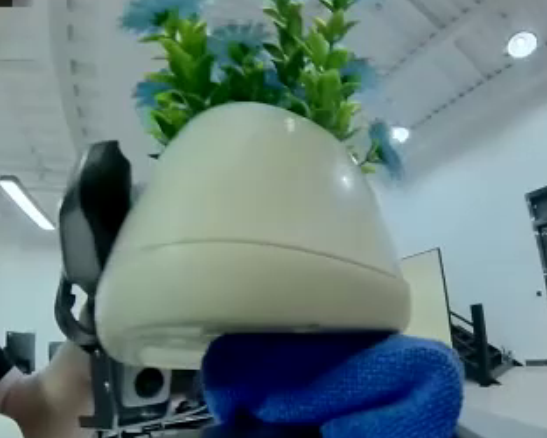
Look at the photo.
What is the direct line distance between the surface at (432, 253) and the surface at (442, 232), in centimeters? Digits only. 384
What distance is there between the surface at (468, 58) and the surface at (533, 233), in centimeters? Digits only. 380
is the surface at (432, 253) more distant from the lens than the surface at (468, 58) Nope.
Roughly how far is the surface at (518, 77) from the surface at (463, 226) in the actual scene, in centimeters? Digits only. 353
